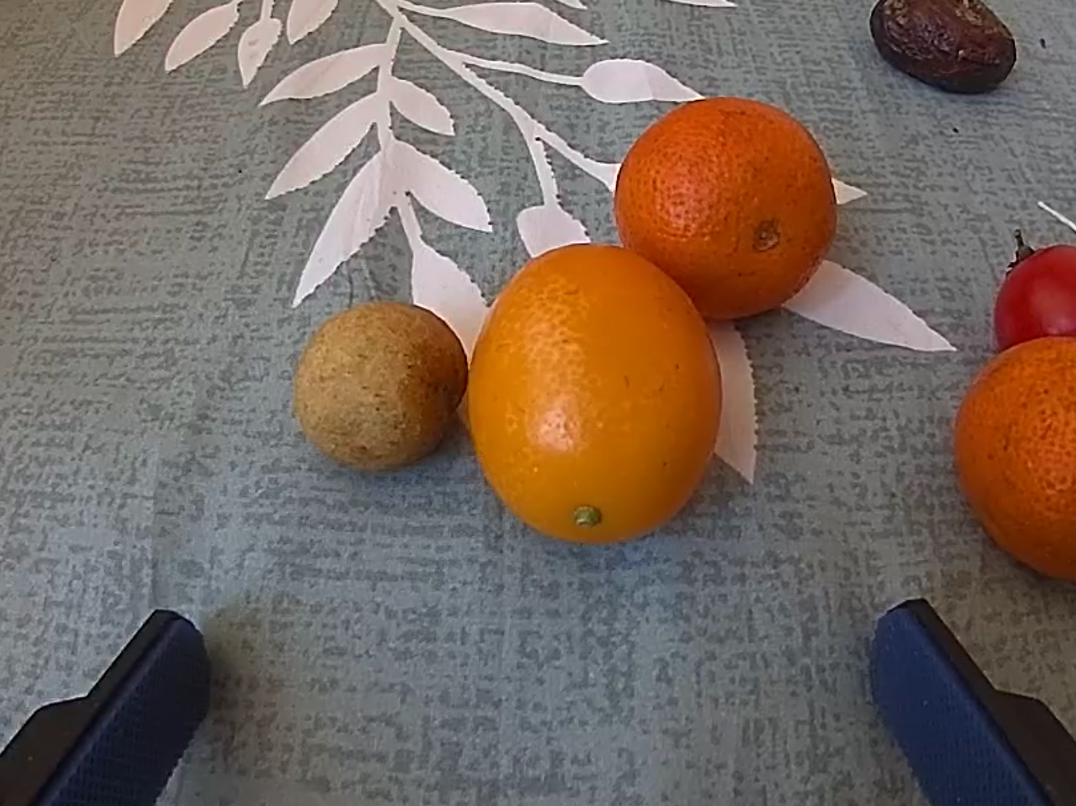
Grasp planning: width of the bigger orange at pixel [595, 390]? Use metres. 0.034 metres
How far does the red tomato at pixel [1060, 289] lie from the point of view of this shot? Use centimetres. 12.2 centimetres
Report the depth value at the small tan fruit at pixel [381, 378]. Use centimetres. 11.6 centimetres
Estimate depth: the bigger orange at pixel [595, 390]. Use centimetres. 10.3 centimetres
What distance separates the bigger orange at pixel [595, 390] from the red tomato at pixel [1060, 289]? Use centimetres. 8.8 centimetres
